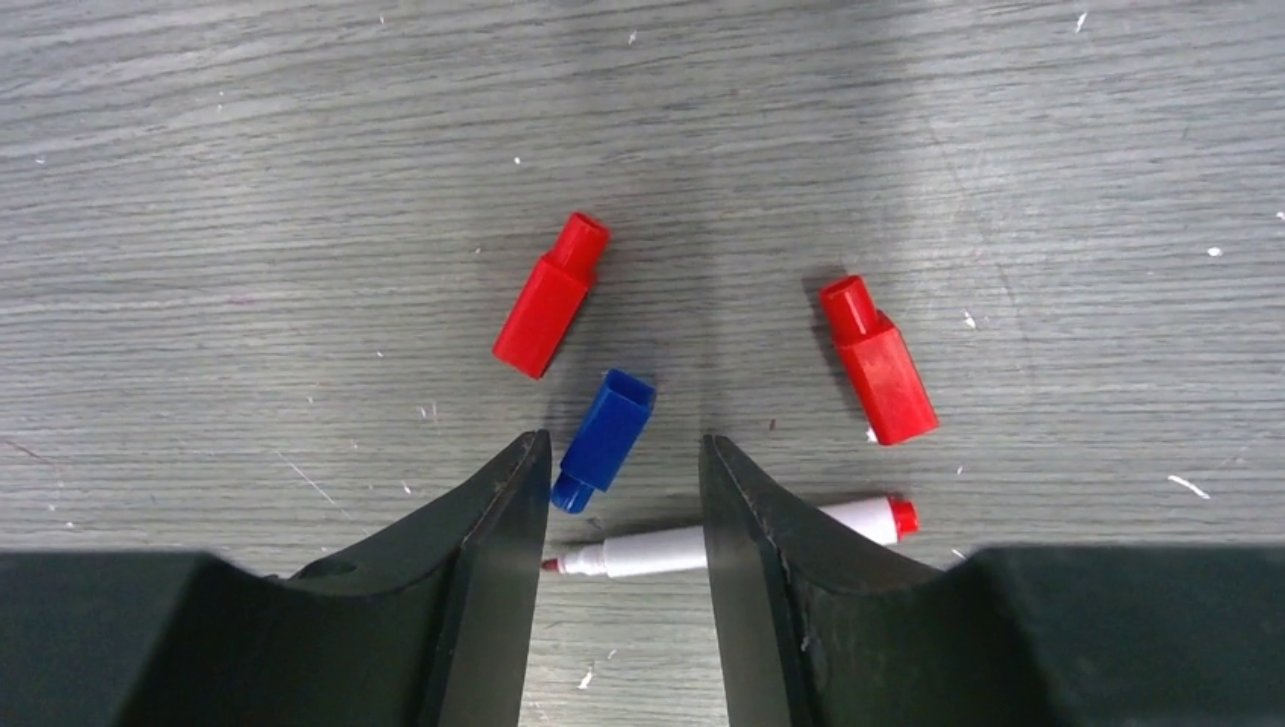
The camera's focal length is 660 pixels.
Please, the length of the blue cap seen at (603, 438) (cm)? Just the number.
3.4

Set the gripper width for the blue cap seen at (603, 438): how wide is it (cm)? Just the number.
1.2

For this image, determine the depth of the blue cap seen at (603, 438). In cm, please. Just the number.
14.2

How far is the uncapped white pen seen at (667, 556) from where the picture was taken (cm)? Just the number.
15.4

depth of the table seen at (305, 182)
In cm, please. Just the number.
14.2

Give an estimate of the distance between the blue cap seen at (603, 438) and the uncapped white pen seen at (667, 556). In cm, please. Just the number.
3.4

